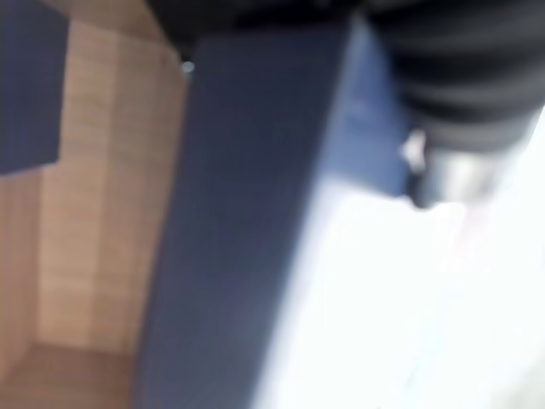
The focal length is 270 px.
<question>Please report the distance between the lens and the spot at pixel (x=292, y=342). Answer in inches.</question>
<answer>2.2 inches</answer>
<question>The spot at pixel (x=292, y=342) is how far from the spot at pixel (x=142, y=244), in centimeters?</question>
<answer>40.1 centimeters</answer>
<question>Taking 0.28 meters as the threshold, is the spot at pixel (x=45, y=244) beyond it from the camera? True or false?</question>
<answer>true</answer>
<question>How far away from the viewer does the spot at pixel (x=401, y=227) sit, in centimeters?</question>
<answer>8.3 centimeters</answer>
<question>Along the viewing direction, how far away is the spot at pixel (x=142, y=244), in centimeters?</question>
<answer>39.9 centimeters</answer>
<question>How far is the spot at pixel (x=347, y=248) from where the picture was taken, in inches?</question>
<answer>2.4 inches</answer>
